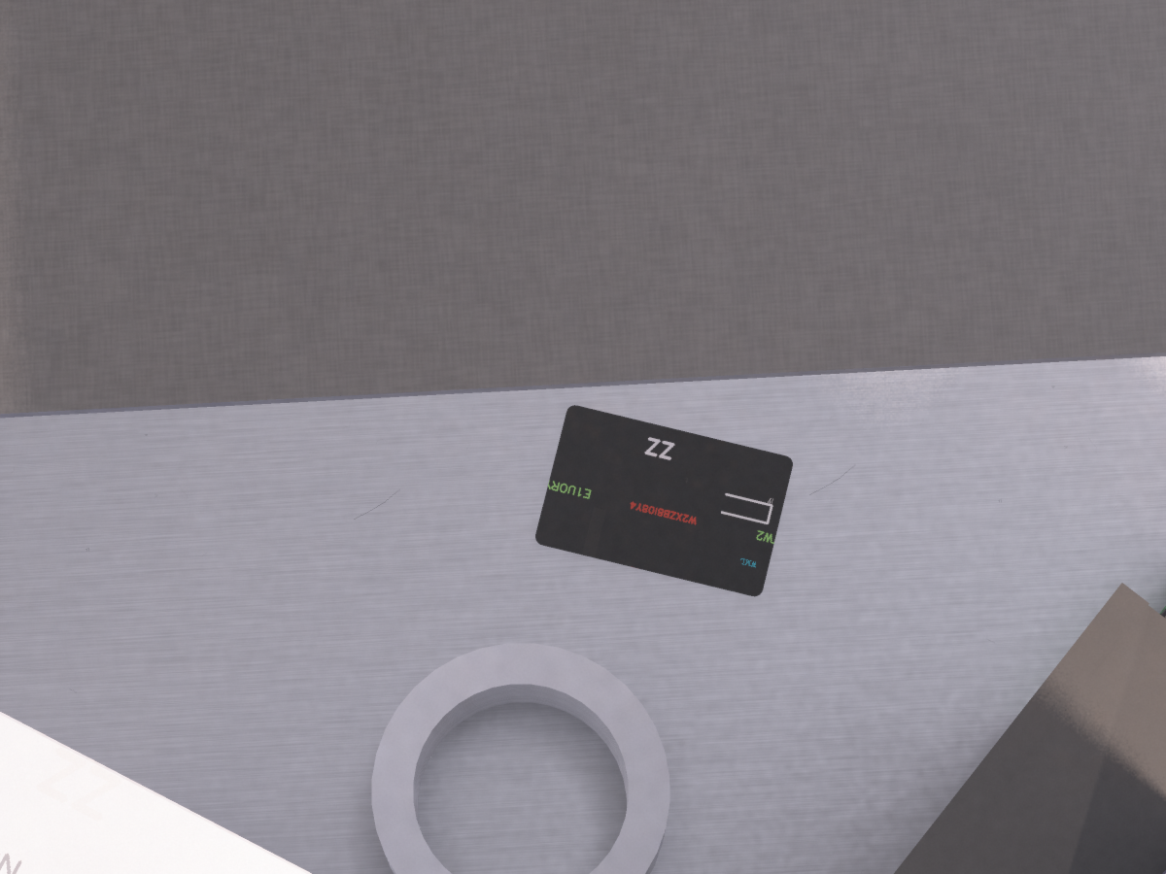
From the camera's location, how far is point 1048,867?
123.8cm

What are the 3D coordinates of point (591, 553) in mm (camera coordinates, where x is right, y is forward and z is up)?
(3, 1550, -43)

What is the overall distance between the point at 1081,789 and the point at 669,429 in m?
0.35

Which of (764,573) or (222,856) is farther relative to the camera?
(764,573)

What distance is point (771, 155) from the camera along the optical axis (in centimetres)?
251.2

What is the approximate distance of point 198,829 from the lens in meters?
1.25

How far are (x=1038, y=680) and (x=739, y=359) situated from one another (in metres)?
0.96

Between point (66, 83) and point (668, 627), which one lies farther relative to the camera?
point (66, 83)

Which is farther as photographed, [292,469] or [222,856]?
[292,469]

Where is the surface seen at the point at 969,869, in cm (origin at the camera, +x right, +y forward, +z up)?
(11.3, 123.8, -12.7)

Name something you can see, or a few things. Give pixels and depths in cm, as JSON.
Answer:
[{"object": "card", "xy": [664, 500], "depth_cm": 155.4}]

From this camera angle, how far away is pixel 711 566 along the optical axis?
1549 mm

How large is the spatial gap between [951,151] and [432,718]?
109.2 cm

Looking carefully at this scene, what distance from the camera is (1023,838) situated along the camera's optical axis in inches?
48.81

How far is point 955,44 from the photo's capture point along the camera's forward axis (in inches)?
99.45

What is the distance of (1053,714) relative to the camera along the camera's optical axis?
4.090 ft

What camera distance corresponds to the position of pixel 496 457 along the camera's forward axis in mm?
1558

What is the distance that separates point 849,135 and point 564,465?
99.1 centimetres
